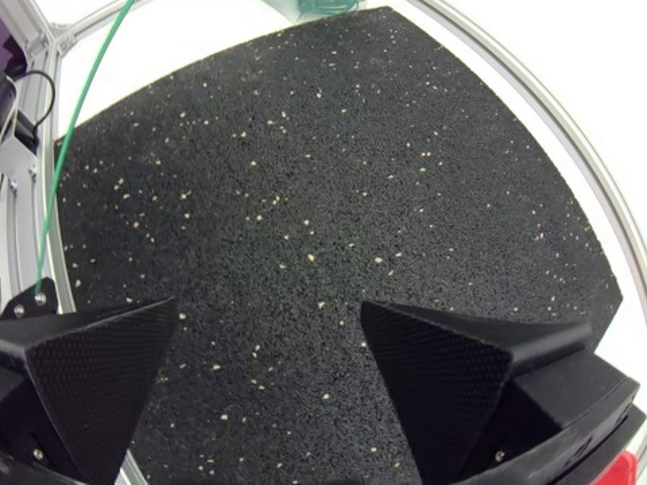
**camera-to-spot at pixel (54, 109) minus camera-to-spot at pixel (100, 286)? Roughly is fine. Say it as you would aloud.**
Seven centimetres

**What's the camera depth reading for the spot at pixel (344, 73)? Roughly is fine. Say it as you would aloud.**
Thirty-four centimetres

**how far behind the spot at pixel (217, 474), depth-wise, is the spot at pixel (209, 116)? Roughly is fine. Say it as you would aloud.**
Eleven centimetres

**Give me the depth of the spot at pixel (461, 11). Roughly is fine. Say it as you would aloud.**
Forty-one centimetres

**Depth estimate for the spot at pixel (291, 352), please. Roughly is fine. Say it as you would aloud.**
Twenty-four centimetres

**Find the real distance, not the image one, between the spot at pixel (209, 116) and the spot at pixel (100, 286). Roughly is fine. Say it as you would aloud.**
Twenty-two centimetres

